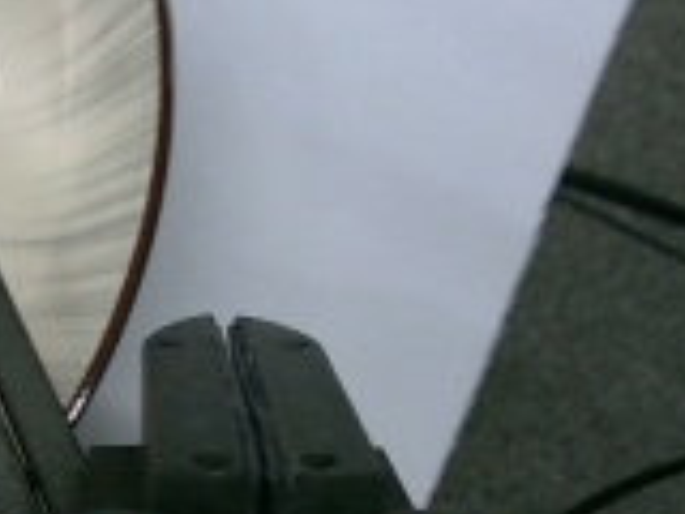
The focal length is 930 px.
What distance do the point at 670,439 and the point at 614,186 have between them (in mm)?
243

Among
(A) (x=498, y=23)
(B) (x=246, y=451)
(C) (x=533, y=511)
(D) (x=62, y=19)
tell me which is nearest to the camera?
(B) (x=246, y=451)

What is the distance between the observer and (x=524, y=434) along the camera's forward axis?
2.789ft

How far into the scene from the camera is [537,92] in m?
0.173

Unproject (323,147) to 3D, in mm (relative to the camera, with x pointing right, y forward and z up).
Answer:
(-4, 156, 18)

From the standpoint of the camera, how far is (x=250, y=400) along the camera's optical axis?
94 mm

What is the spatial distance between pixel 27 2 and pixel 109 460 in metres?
0.076

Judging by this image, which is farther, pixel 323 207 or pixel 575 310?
pixel 575 310

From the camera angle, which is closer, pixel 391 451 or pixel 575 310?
pixel 391 451

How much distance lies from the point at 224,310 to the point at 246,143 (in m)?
0.029

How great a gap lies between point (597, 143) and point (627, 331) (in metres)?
0.188

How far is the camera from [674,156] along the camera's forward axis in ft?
3.281

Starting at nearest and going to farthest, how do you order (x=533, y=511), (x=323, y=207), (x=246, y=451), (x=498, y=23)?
1. (x=246, y=451)
2. (x=323, y=207)
3. (x=498, y=23)
4. (x=533, y=511)

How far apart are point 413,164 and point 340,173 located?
0.013 metres

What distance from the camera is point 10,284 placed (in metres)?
0.120

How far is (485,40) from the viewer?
0.173 meters

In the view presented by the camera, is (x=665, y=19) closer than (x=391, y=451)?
No

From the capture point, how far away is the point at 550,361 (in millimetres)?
883

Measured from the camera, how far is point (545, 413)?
34.01 inches

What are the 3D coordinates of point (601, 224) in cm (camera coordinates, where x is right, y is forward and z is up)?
(23.5, 94.9, 2.7)

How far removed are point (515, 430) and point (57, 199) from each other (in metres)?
0.767

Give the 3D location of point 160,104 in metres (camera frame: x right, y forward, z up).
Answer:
(-0.024, 0.120, 0.020)

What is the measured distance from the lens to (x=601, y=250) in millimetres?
939
